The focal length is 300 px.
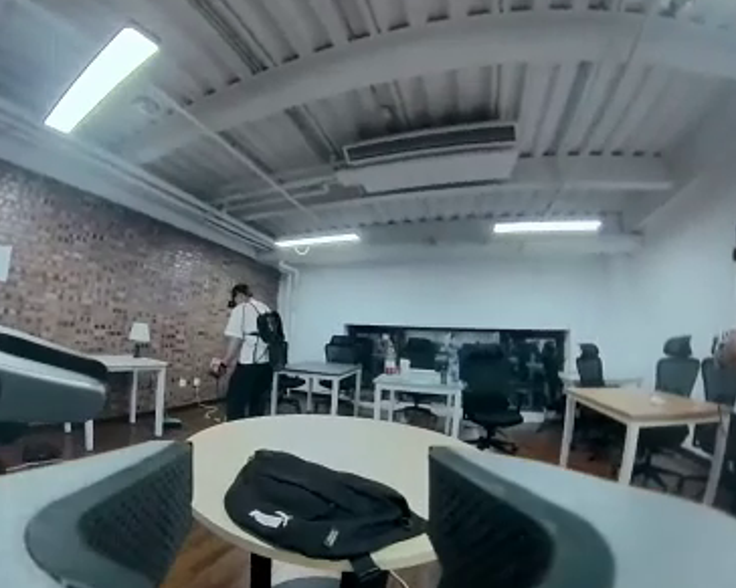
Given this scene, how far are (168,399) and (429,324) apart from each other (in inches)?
153.49

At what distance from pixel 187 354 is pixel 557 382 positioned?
4776 mm

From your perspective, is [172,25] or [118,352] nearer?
[172,25]

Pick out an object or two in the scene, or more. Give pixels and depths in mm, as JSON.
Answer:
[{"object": "table", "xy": [326, 441], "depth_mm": 1056}, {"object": "far-off bag", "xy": [310, 506], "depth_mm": 501}]

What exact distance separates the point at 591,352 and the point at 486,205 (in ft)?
7.516

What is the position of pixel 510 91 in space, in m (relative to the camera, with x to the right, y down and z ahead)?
(1.166, -1.555, 2.091)

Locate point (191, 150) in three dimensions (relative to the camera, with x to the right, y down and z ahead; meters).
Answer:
(-1.723, -1.464, 2.545)

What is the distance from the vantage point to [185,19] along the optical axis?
126.5cm

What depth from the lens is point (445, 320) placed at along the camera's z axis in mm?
4827

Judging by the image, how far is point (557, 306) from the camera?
4366mm

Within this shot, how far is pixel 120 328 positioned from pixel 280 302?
313.2 centimetres

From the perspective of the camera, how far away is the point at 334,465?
2.809ft

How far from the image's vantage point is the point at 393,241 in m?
4.658

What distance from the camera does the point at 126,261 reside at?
2579 mm

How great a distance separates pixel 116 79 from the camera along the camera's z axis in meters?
1.036

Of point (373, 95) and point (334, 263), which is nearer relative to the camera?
point (373, 95)

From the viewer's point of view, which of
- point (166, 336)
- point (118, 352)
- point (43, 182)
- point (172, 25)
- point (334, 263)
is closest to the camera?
point (172, 25)

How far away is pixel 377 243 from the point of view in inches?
185.41
